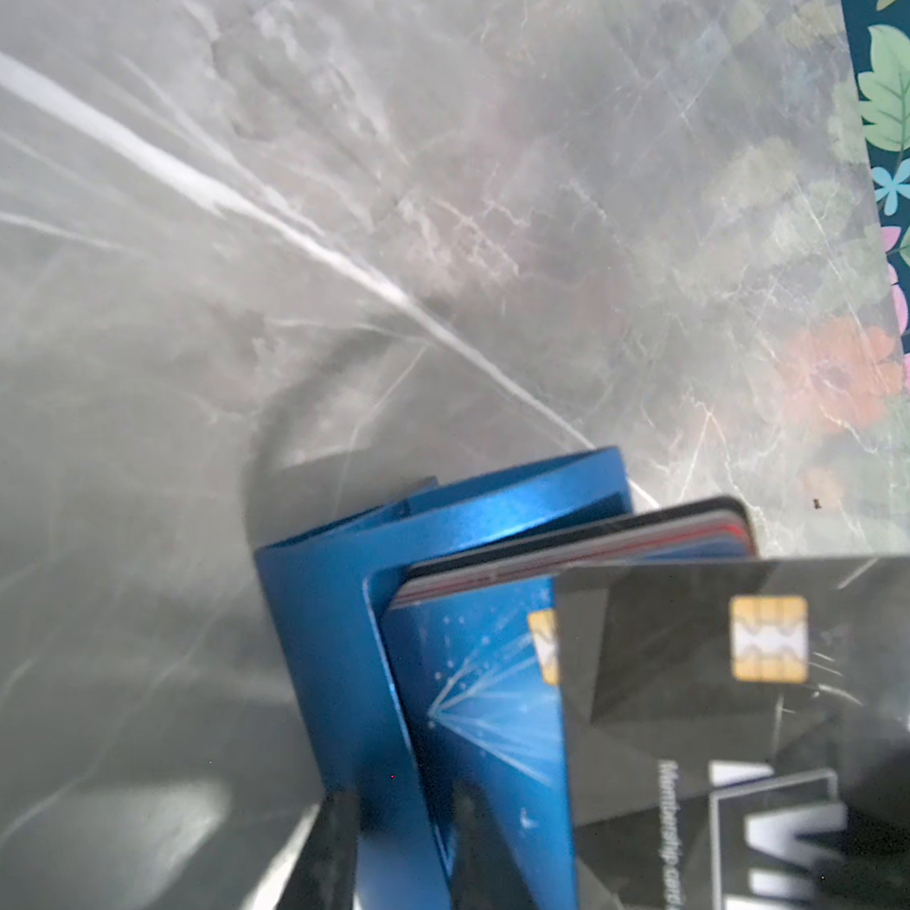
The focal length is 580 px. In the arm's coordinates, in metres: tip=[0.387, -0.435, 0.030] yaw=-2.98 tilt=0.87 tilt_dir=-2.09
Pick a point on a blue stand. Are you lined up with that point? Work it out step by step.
Blue stand: pixel (326, 649)
Going straight down, the gripper lands at: (404, 821)
Gap right in the image ≈ -0.016 m
Gap up in the image ≈ 0.027 m
Image right, in the arm's axes = (cos(yaw), sin(yaw)) = (cos(-2.98), sin(-2.98)) = (-0.987, -0.161)
Image up, in the arm's axes = (-sin(yaw), cos(yaw)) = (0.161, -0.987)
Move = gap right × image right + gap up × image up = -0.016 × (-0.987, -0.161) + 0.027 × (0.161, -0.987) = (0.020, -0.024) m
New position = tip + move = (0.387, -0.435) + (0.020, -0.024) = (0.407, -0.459) m
Distance to move = √(0.020² + (-0.024)²) = 0.031 m
Lined up (within 0.02 m)? 0.031 ≥ 0.02, so no
